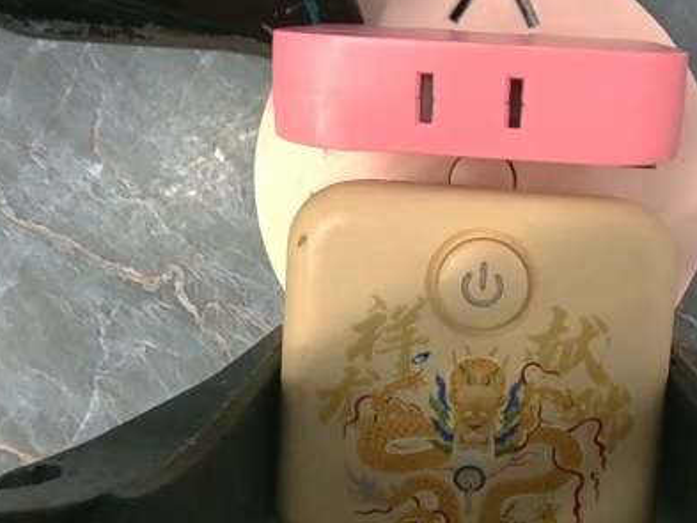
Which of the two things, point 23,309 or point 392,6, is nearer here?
point 392,6

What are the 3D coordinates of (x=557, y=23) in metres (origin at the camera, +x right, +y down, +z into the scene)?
(0.044, -0.050, 0.156)

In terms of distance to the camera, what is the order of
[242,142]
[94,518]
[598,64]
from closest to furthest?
[94,518] → [598,64] → [242,142]

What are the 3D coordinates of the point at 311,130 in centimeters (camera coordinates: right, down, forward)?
(-0.5, -1.9, 11.6)

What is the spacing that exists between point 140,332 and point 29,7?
0.373ft

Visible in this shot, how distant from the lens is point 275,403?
117 millimetres

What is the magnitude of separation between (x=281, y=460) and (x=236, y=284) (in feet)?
0.316

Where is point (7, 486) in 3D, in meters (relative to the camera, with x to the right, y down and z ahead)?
(-0.032, 0.021, 0.080)

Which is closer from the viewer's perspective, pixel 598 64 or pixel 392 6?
pixel 598 64

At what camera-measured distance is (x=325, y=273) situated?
111 millimetres

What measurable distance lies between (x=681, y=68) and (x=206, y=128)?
0.132 meters

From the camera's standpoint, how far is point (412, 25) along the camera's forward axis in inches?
6.34

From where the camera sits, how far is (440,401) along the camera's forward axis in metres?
0.107

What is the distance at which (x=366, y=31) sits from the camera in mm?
132

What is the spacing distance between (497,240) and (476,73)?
0.024 meters

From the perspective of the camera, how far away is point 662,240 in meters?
0.103

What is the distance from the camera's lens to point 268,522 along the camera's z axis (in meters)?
0.116

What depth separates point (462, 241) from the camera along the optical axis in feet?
0.348

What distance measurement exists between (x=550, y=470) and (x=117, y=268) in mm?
144

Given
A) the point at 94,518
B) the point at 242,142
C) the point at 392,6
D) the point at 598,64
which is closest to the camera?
the point at 94,518

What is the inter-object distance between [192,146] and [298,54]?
98 millimetres

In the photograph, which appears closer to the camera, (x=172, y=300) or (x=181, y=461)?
(x=181, y=461)

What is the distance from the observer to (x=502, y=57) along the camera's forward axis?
105mm
